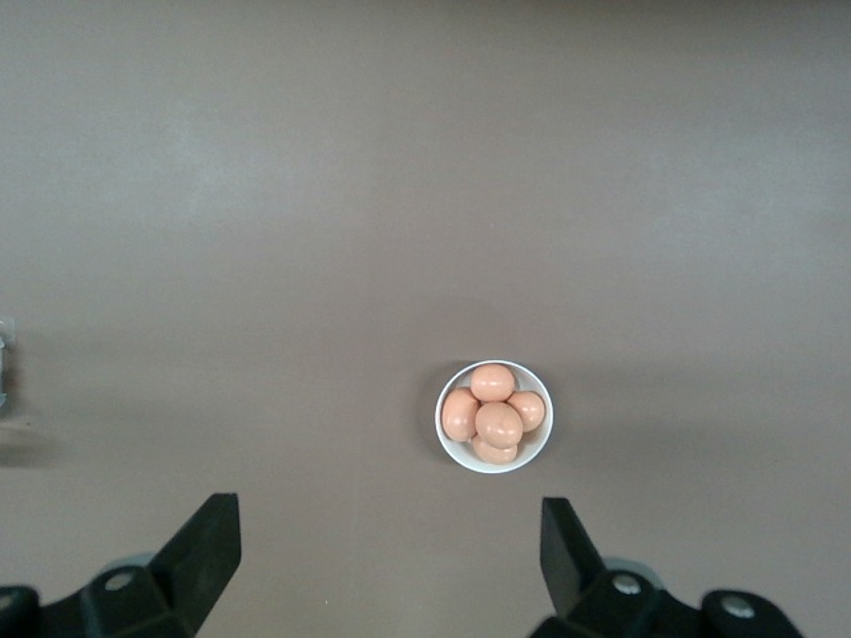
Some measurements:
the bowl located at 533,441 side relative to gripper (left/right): right
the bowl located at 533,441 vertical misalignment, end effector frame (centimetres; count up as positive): -10.7
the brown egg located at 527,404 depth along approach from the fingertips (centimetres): 35.0
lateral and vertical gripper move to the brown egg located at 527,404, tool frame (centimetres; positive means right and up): 11.3, -6.6
